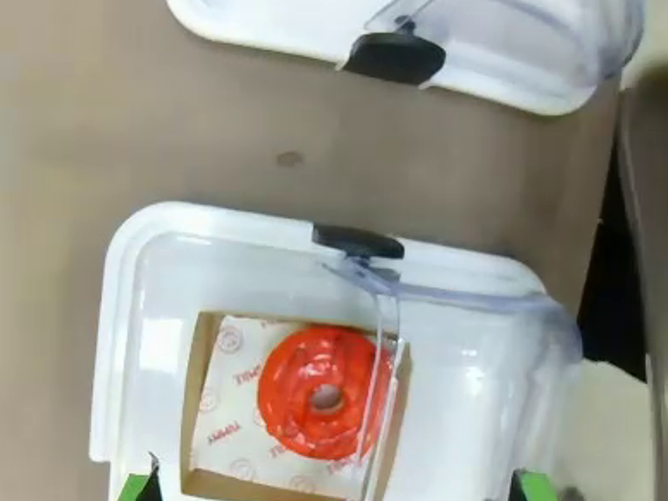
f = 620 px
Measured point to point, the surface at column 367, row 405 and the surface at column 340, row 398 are 1.9 cm apart.
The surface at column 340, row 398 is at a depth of 39.7 cm.
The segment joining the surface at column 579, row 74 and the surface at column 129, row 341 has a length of 36.6 cm.
